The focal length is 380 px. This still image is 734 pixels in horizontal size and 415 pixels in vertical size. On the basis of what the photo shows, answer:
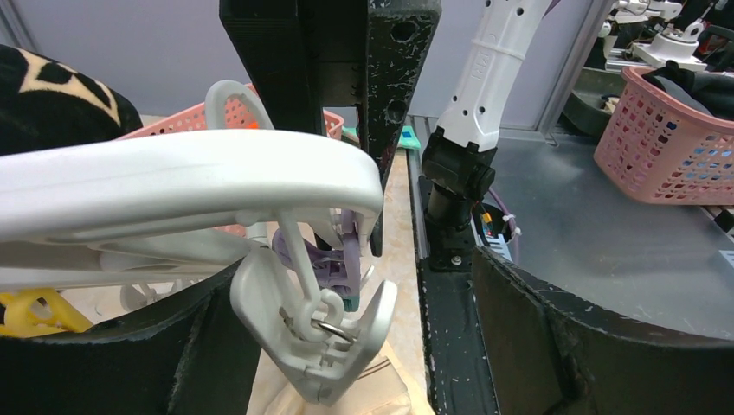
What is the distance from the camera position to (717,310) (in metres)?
0.483

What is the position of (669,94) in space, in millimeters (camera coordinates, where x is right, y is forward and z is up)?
(445, 554, 169)

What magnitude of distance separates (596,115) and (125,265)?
0.842 meters

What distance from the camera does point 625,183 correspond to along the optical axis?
0.637 metres

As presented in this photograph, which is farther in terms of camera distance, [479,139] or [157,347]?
[479,139]

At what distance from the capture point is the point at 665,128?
0.551m

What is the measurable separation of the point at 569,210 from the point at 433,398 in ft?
1.303

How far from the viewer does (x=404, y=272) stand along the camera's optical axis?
490mm

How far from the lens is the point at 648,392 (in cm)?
5.6

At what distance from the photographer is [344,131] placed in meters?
0.684

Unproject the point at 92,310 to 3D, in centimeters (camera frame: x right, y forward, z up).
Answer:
(-31.0, 40.8, -11.4)

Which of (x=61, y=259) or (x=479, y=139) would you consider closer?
(x=61, y=259)

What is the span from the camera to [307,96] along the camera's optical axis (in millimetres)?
130

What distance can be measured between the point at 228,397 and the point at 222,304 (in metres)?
0.027

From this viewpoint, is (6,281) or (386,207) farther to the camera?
(386,207)

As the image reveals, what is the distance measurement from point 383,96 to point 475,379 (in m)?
0.353

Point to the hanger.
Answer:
(173, 177)

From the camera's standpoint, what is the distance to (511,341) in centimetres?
10.7
